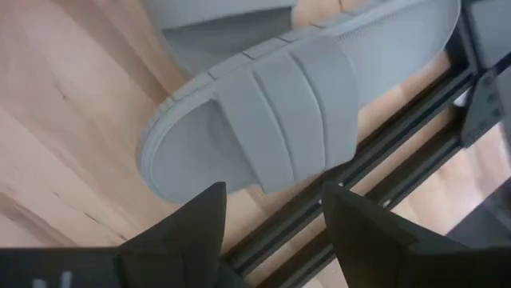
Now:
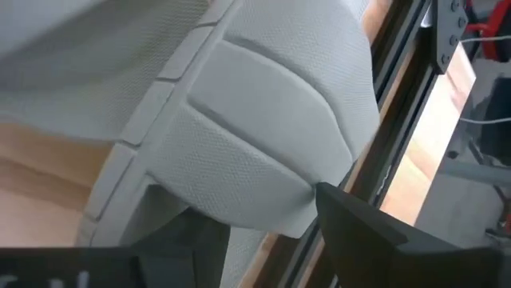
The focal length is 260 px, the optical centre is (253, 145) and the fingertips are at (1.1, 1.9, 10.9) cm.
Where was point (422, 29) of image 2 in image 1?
[456, 106]
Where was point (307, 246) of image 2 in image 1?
[300, 220]
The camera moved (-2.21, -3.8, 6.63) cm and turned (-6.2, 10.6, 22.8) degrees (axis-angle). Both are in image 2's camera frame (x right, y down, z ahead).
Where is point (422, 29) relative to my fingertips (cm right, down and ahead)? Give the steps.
Match in image 1: (456, 106)
Lens distortion: small
Without the rotation = (456, 106) rotated by (6.2, -10.6, -22.8) degrees = (362, 21)
Parallax in x = 362 - 422 = -60 px
Pixels from centre = 362 - 253 = 109 px
Depth = (focal length · move right - pixels from centre · move ahead) / parallax = (260 · (-2.21) - 109 · 6.63) / (-60) = (-574.6 - 722.67) / (-60) = -1297.27 / (-60) = 21.6 cm
Right of the camera ≈ 14.3 cm
Down from the camera ≈ -9.8 cm
From the fingertips = (right, down, depth) - fingertips = (14.3, -9.8, 21.6) - (1.1, 1.9, 10.9) = (13.2, -11.7, 10.7) cm
Is that point where the fingertips would close? no
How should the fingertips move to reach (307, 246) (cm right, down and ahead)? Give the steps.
Match in image 1: (300, 220)
Lens distortion: small
Without the rotation = (300, 220) rotated by (6.2, -10.6, -22.8) degrees = (271, 176)
Parallax in y = 176 - 246 = -70 px
Pixels from centre = 176 - 145 = 31 px
Depth = (focal length · move down - pixels from centre · move ahead) / parallax = (260 · (-3.8) - 31 · 6.63) / (-70) = (-988 - 205.53) / (-70) = -1193.53 / (-70) = 17.1 cm
Right of the camera = (x - centre x) · depth / focal length = (307 - 253) · 17.1 / 260 = 3.6 cm
Down from the camera = (y - centre y) · depth / focal length = (246 - 145) · 17.1 / 260 = 6.6 cm
From the fingertips = (right, down, depth) - fingertips = (3.6, 6.6, 17.1) - (1.1, 1.9, 10.9) = (2.5, 4.7, 6.2) cm
Is that point where the fingertips would close? no
